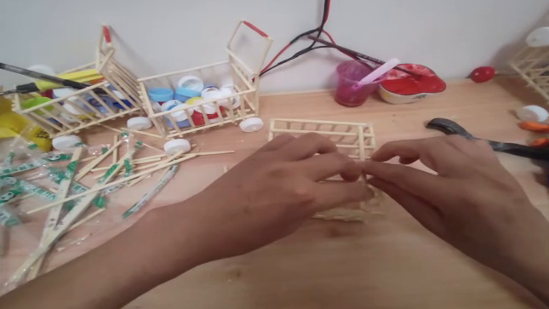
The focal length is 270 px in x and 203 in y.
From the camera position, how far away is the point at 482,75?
44.2 centimetres

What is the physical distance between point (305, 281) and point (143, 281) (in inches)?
5.94

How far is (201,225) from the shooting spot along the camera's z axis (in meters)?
0.171

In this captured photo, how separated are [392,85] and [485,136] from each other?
153 millimetres

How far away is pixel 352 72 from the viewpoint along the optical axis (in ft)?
1.304

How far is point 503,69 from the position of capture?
431 millimetres

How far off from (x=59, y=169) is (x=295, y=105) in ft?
1.119

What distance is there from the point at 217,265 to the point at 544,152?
414 millimetres

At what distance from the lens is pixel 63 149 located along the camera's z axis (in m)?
0.345

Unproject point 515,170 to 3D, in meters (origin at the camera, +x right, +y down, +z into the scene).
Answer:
(0.285, 0.023, 0.347)

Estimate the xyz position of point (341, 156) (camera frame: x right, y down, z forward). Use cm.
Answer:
(4.6, 0.1, 19.4)

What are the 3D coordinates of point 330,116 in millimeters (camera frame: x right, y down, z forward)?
(84, -77, 408)

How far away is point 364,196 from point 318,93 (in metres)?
0.275

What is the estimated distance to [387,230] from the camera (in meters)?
0.294

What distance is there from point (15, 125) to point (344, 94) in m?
0.454

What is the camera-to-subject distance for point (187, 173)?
34.1cm

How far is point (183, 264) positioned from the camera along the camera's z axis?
172mm

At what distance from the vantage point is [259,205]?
0.166 m
